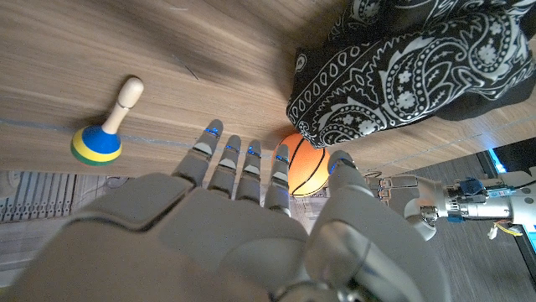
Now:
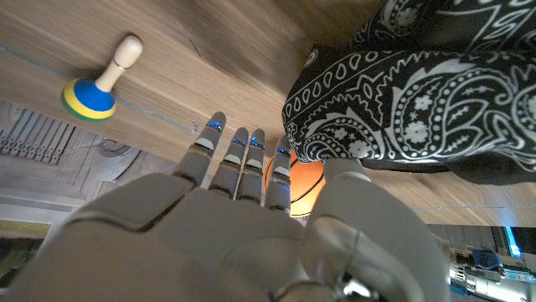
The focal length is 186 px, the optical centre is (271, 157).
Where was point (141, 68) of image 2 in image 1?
[143, 103]
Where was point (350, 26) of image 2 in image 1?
[326, 22]
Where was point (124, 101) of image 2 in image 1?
[126, 137]
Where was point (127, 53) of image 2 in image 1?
[131, 93]
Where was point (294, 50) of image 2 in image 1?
[280, 53]
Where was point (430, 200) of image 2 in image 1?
[419, 146]
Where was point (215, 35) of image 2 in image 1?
[209, 58]
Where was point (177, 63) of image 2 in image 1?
[176, 90]
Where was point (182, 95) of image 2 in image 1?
[183, 116]
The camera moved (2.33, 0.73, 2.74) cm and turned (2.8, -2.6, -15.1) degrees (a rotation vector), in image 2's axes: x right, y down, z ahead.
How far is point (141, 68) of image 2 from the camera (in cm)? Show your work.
Same point in image 1: (143, 103)
Lens distortion: small, but non-square pixels can throw off triangulation
Depth by eye ≈ 23.8 cm
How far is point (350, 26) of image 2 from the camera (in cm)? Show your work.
Same point in image 1: (326, 22)
Lens distortion: small, but non-square pixels can throw off triangulation
Depth by eye ≈ 15.1 cm
